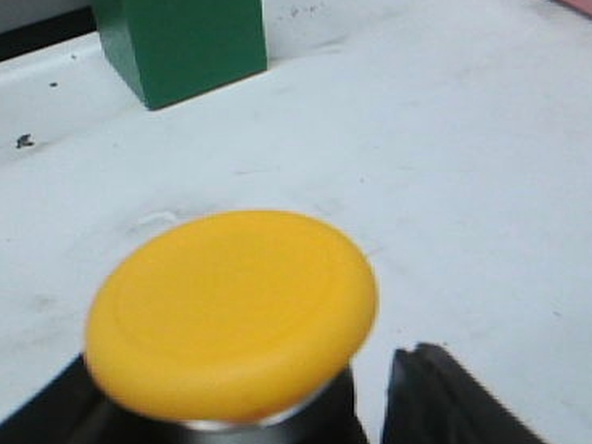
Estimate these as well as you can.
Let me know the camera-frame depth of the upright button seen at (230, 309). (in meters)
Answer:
0.099m
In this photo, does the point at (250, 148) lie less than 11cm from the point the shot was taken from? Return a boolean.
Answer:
false
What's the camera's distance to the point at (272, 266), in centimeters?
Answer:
10.5cm
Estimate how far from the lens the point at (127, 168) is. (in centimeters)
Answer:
25.8cm
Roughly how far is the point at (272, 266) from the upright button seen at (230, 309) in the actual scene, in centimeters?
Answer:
0.9cm
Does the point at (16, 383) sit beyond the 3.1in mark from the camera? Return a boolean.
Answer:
true
